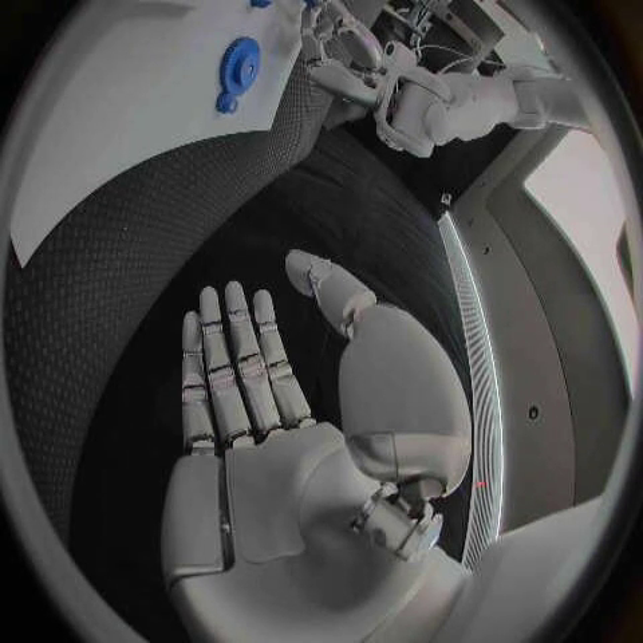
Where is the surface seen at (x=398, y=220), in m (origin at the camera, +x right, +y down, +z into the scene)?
(0.751, -0.734, 1.454)

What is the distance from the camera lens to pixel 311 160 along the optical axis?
1240mm

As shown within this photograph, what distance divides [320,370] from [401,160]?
2423 mm

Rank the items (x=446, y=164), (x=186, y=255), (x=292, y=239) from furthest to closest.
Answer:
1. (x=446, y=164)
2. (x=292, y=239)
3. (x=186, y=255)

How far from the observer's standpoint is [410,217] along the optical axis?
160.2 centimetres

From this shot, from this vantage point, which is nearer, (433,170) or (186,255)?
(186,255)

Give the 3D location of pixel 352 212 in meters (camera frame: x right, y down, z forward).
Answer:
(0.265, -0.621, 1.191)

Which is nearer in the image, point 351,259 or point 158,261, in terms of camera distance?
point 158,261

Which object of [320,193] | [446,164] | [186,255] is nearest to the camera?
[186,255]

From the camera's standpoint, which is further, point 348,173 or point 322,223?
point 348,173

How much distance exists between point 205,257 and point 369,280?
2.747 ft

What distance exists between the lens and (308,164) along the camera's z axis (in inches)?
47.70

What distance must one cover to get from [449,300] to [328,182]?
4.309 ft

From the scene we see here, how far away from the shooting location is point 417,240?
148.3cm

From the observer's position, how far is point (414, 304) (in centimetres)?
112.5

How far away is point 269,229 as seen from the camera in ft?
2.803

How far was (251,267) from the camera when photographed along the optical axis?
0.745 m

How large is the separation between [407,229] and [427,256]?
0.905ft

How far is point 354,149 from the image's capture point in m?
1.707

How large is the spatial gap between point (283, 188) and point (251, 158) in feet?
2.752

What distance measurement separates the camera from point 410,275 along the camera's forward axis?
4.007ft

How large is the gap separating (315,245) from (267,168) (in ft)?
1.936

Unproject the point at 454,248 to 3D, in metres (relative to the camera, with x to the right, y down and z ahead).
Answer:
(1.585, -0.664, 1.648)
